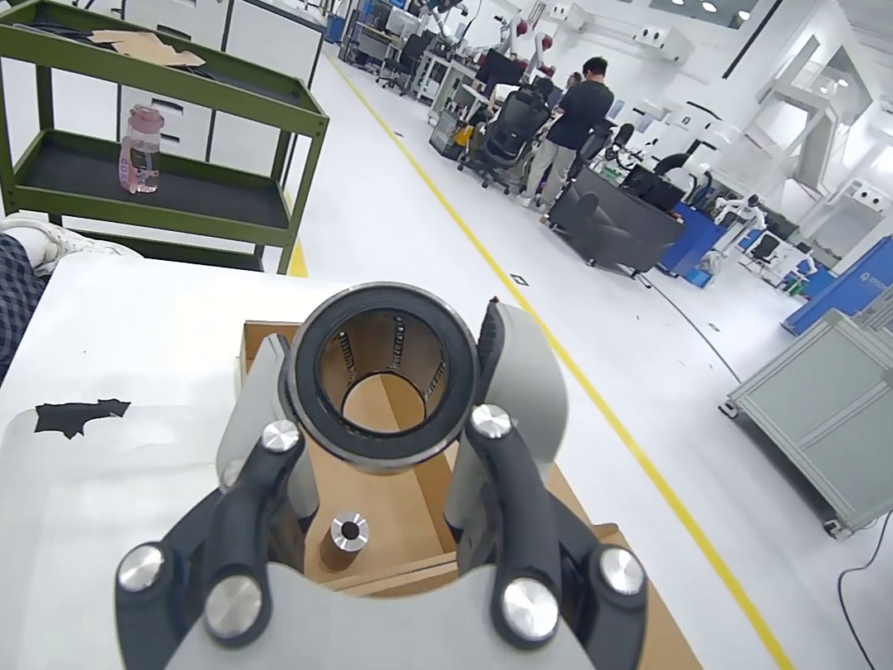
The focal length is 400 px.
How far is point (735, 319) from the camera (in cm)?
364.8
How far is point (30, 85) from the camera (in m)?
1.982
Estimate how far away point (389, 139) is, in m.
3.663
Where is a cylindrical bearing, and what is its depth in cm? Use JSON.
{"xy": [344, 541], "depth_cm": 36.5}
